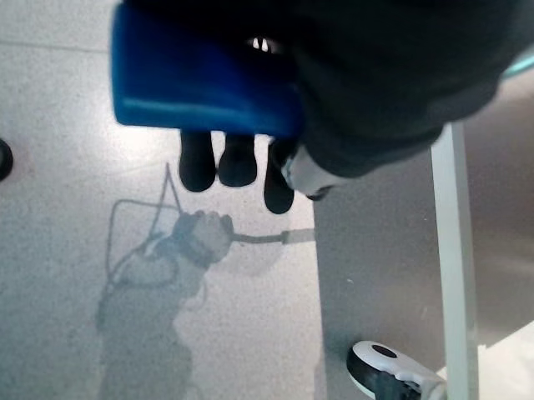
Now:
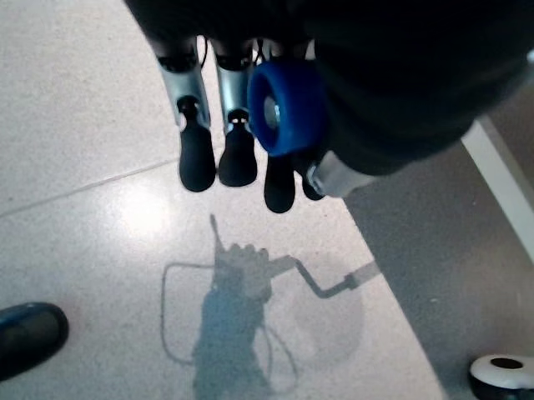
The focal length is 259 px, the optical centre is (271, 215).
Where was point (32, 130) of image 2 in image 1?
out of view
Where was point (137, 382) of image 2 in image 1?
[59, 237]
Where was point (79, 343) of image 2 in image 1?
[18, 183]
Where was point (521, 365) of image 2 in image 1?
[395, 356]
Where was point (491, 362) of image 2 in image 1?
[373, 346]
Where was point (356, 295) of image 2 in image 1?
[285, 249]
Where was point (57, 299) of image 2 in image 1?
[10, 137]
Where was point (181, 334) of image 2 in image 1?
[114, 215]
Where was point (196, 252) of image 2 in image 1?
[155, 152]
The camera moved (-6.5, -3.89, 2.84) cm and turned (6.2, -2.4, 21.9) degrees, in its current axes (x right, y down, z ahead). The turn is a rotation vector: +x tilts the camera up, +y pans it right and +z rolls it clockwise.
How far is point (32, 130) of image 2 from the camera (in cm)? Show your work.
Match in image 1: out of view, so can't triangulate
Depth ≈ 36.5 cm
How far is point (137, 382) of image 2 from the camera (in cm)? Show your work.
Match in image 1: (59, 237)
Lens distortion: small
With the camera's turn undone = (59, 237) rotated by (-6.2, 2.4, -21.9) degrees = (99, 340)
Shift in y = 340 − 382 = -42 px
Pixels from centre = 340 − 215 = 125 px
Depth = (focal length × move down − pixels from centre × move ahead) ÷ shift = (259 × (-3.89) − 125 × 2.84) ÷ (-42) = (-1007.51 − 355) ÷ (-42) = -1362.51 ÷ (-42) = 32.4 cm
